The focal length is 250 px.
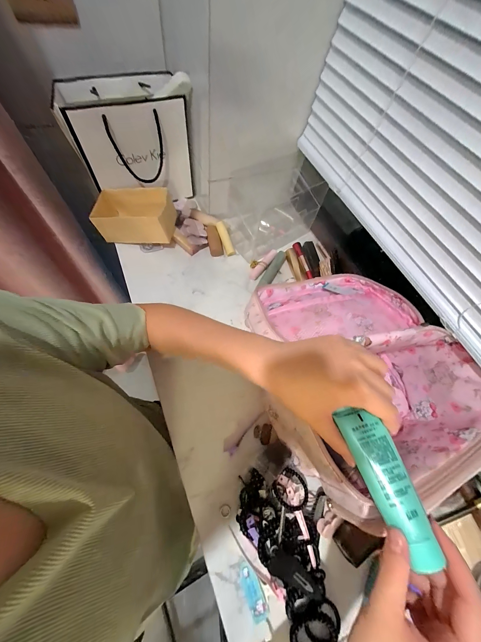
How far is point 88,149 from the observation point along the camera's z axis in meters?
0.440

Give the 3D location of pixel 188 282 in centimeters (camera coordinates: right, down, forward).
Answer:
(-10.0, -7.4, 47.5)

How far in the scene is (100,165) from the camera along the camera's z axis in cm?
47.3

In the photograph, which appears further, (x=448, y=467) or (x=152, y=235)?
(x=152, y=235)

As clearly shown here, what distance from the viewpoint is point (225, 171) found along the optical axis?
545 millimetres

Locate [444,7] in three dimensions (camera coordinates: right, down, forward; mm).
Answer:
(196, -303, 237)

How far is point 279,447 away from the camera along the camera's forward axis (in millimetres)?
349

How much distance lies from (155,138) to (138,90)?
11.7 cm

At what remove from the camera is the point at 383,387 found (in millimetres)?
205

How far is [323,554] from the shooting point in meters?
0.307

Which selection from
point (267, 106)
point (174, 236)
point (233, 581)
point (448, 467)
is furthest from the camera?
point (174, 236)

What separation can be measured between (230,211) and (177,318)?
334mm

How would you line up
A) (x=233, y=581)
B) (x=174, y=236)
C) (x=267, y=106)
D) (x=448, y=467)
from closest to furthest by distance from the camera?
(x=448, y=467), (x=233, y=581), (x=267, y=106), (x=174, y=236)

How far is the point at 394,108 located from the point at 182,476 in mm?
558

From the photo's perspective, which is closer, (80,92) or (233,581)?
(233,581)

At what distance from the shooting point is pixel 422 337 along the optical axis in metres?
0.319

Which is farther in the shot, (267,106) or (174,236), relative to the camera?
(174,236)

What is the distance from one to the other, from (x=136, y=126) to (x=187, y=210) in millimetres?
180

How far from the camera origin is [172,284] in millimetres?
475

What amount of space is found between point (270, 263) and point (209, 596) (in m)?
1.423

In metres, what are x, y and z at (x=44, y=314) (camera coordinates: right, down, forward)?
(-0.186, -0.006, 0.233)

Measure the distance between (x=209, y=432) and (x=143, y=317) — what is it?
7.61 inches

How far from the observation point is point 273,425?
0.364m
